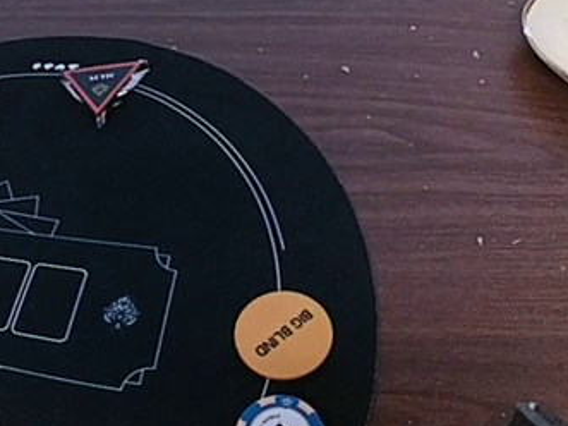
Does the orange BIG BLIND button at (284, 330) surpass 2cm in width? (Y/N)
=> Y
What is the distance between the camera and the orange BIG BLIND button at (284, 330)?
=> about 0.279m
